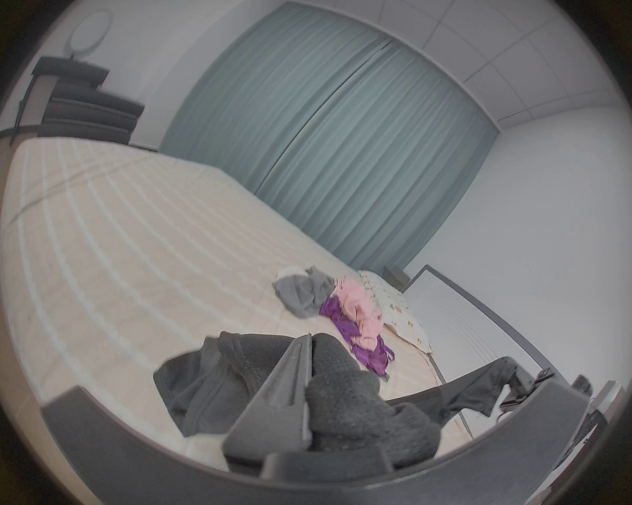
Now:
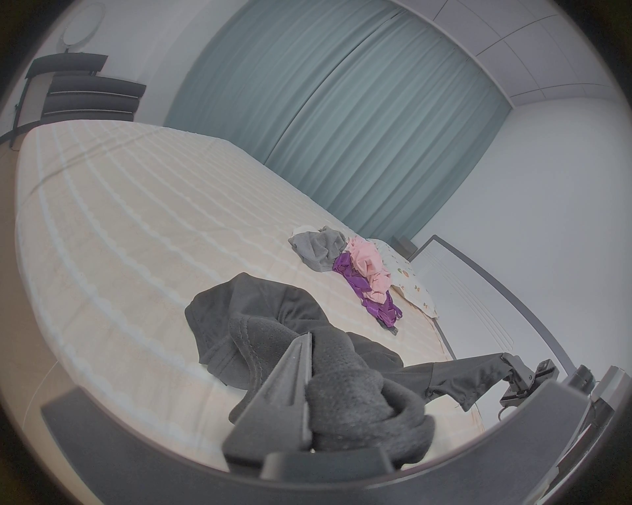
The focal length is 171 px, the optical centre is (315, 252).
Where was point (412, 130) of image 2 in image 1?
[402, 160]
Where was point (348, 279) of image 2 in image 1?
[336, 323]
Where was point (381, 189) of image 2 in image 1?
[372, 220]
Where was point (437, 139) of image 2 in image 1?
[427, 168]
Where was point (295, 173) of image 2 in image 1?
[286, 203]
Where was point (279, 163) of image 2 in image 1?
[271, 193]
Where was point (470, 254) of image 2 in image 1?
[464, 284]
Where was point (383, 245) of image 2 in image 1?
[375, 277]
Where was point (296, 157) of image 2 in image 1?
[287, 188]
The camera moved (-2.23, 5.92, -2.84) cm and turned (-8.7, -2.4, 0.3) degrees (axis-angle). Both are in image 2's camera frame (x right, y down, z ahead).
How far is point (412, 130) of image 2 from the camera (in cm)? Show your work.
In image 1: (402, 160)
Lens distortion: too large to triangulate
Depth by eye: about 125.5 cm
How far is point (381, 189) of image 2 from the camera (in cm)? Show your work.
In image 1: (372, 220)
Lens distortion: small
Without the rotation = (372, 220) rotated by (8.7, 2.4, -0.3) degrees = (382, 191)
Disparity in y = 191 - 189 = 2 px, too small to triangulate
Depth by eye: about 154.0 cm
